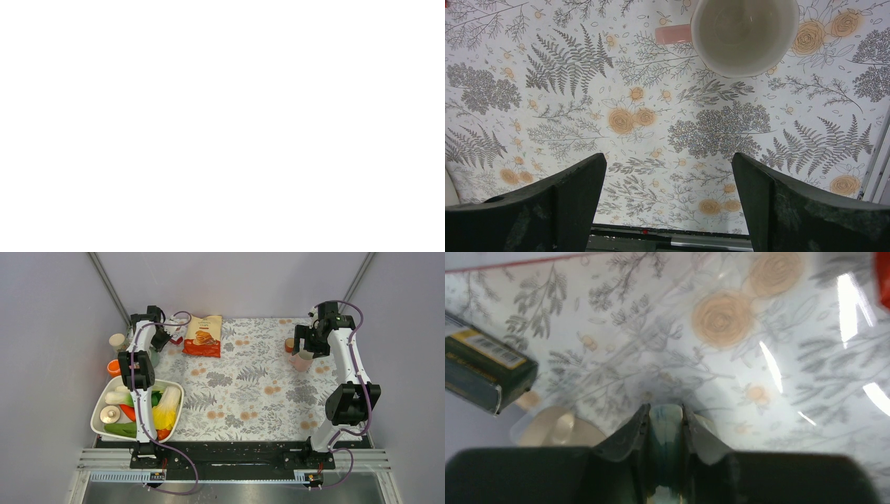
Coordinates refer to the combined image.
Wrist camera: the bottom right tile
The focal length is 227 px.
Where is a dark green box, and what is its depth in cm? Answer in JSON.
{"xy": [487, 375], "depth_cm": 17.7}
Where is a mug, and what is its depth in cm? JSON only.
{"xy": [665, 428], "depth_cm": 11.4}
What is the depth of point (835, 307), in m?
0.130
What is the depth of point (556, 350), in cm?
19.9
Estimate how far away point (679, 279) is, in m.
0.141
